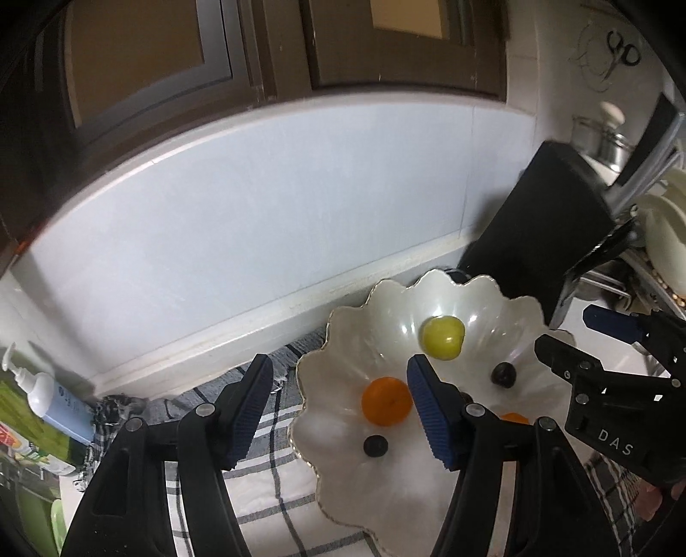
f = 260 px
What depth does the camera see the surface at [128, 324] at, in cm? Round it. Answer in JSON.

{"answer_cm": 22}

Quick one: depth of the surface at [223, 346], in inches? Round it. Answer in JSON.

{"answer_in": 11}

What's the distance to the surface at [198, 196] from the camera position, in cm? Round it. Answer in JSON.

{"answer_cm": 19}

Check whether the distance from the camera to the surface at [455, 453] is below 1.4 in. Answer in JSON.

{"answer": false}

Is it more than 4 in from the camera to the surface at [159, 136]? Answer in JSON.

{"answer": true}

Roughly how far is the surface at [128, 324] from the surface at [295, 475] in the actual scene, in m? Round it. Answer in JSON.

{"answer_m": 0.24}

